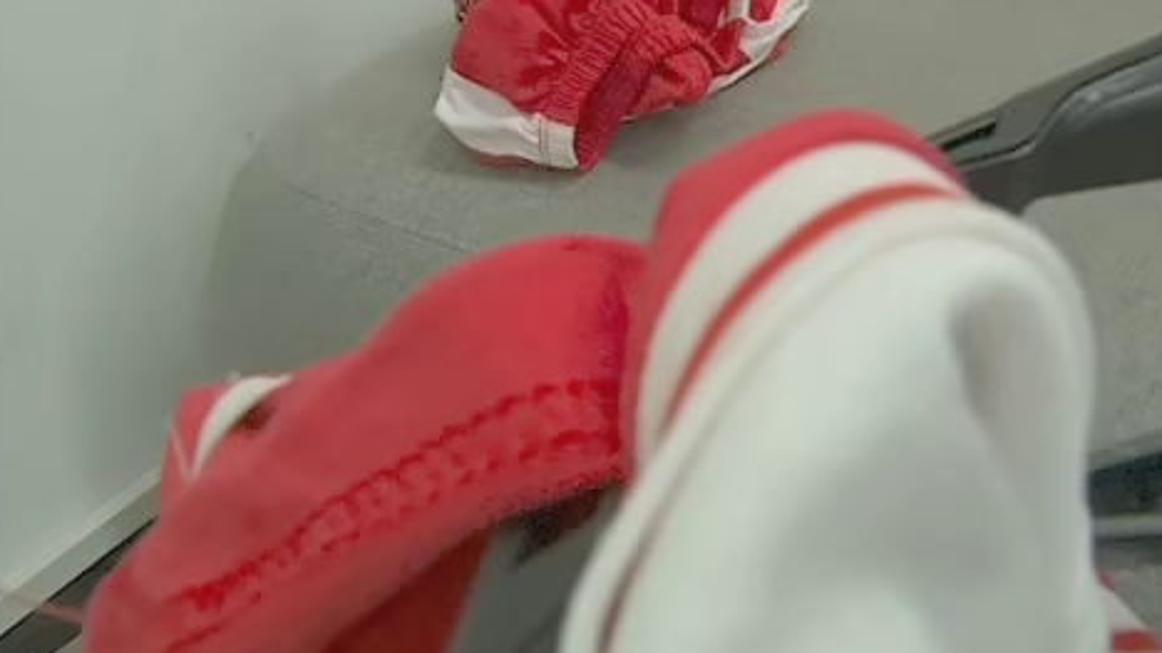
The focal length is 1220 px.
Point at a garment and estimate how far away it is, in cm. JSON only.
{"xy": [609, 11], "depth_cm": 54.0}
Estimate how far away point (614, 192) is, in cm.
54.9
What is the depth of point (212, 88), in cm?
74.7
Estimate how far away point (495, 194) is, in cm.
55.9
